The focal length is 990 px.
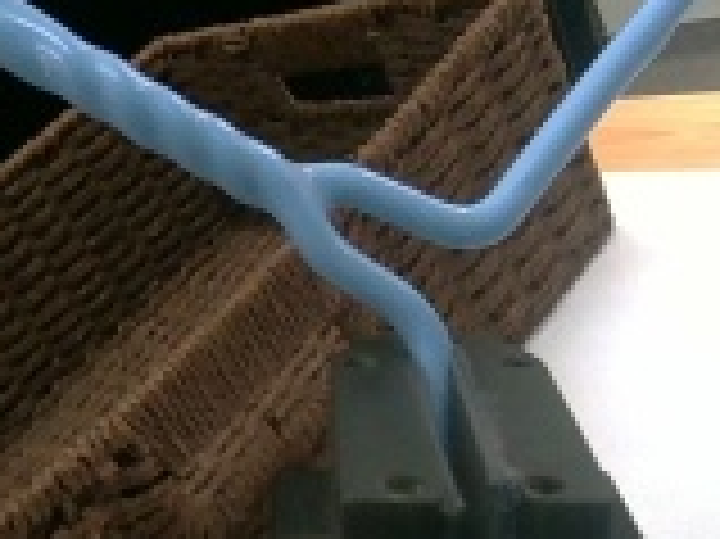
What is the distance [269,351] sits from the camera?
0.308 meters

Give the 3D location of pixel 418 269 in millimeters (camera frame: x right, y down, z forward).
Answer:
(21, 1, 355)

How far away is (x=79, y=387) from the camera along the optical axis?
0.527 meters

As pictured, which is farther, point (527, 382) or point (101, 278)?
point (101, 278)

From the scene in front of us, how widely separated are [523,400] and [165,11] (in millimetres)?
1298

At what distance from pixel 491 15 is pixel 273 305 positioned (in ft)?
0.454

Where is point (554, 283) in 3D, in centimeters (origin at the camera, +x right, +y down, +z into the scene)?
(7.9, 0.6, 40.5)

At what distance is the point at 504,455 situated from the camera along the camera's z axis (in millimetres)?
83

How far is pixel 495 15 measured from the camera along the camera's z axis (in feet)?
1.197

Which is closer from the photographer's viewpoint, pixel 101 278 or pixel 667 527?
pixel 667 527

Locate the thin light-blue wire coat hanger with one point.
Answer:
(287, 192)

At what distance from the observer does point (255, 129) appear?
547mm

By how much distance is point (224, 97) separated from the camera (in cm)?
54.6

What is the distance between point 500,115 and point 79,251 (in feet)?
0.875

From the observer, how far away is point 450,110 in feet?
1.158

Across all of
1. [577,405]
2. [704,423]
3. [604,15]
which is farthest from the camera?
[604,15]

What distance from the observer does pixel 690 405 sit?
0.333 metres

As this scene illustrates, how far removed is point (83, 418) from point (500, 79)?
275mm
